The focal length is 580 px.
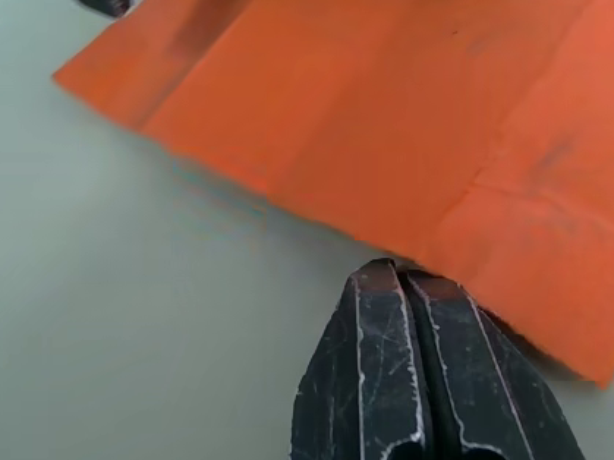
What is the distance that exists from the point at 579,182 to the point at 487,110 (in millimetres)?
22

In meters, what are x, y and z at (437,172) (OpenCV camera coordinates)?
(0.023, -0.010, 0.101)

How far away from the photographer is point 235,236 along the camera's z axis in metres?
0.117

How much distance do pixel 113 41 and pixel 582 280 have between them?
12.6 cm

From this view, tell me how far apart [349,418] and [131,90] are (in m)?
0.107

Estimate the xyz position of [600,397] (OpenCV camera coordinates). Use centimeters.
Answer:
(4.3, 2.5, 8.2)

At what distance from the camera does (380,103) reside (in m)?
0.114

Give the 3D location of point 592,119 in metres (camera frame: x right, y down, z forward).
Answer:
(0.052, -0.020, 0.099)

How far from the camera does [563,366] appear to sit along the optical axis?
84mm

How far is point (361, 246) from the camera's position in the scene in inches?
3.94

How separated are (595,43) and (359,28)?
0.050 m

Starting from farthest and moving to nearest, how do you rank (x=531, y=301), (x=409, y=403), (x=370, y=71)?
1. (x=370, y=71)
2. (x=531, y=301)
3. (x=409, y=403)

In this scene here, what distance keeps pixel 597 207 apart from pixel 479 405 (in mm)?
49

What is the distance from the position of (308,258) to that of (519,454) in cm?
5.6

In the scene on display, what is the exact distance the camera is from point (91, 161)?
0.456 feet

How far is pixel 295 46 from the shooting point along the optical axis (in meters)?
0.130

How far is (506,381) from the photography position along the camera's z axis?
0.064 m

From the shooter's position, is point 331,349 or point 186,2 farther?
point 186,2

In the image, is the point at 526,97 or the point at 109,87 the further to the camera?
the point at 109,87

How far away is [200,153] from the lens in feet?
0.414

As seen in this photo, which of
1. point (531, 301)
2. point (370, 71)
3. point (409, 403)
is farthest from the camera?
point (370, 71)

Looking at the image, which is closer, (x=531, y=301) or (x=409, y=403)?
(x=409, y=403)

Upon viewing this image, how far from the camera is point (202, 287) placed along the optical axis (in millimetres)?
114
